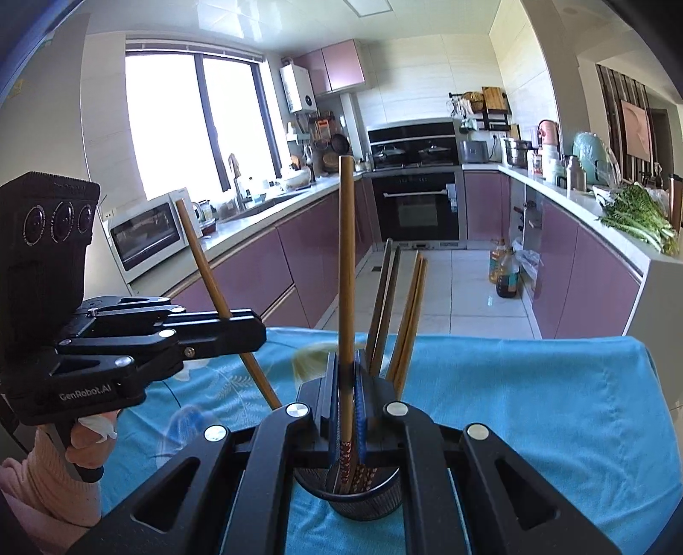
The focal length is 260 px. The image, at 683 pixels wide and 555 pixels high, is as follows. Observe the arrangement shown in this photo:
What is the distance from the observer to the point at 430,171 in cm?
196.0

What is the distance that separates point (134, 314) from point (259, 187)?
186.8cm

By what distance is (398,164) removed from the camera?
2168 mm

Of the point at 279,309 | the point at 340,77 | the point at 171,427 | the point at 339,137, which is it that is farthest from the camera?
the point at 339,137

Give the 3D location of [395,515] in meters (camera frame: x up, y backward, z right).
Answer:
(-0.196, -0.167, 0.047)

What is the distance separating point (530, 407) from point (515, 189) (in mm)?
1812

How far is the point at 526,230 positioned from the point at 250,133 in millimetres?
2228

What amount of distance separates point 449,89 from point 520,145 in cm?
114.4

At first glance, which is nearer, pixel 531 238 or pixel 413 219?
pixel 531 238

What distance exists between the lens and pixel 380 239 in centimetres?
247.9

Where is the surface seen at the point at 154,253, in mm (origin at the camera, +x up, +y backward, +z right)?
(154, -784, -697)

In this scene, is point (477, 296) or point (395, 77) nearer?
point (477, 296)

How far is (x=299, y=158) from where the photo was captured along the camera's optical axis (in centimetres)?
212.9

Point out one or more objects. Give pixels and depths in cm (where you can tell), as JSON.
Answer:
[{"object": "blue flowered cloth", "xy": [534, 384], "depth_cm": 23.5}, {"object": "upright chopstick", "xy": [347, 265]}, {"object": "tan chopstick", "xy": [214, 290], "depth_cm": 11.6}, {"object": "black mesh cup", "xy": [367, 502]}]

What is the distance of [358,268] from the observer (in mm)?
2225

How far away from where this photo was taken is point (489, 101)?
1.724 meters

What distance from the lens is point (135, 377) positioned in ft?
0.221

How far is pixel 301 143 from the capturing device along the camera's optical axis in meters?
2.133
